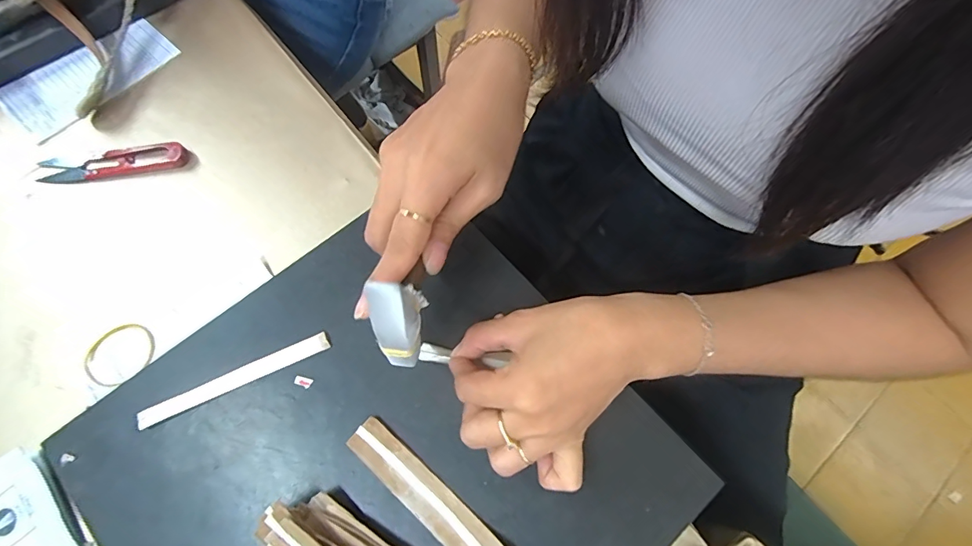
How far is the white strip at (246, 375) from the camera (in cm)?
29.1
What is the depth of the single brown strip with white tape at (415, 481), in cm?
26.8
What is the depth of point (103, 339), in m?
0.31
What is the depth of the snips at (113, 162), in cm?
36.4
